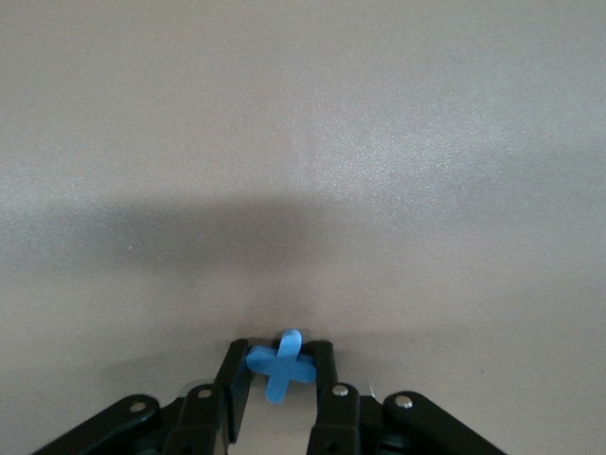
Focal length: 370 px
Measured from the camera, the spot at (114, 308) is 0.156m away.
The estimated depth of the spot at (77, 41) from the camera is 0.148m.
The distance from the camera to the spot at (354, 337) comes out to 0.158m.
